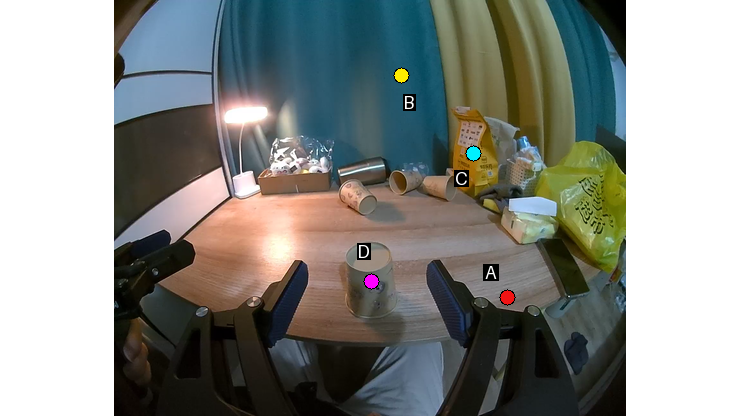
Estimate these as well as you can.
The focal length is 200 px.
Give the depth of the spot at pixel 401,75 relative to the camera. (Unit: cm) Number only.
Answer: 55.2
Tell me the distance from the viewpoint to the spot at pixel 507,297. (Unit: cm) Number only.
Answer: 21.6
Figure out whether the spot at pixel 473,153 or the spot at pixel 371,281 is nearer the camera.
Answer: spot at pixel 371,281
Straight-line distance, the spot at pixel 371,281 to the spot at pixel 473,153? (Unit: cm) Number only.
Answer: 46.2
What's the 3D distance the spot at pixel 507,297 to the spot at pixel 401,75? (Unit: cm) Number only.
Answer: 67.9
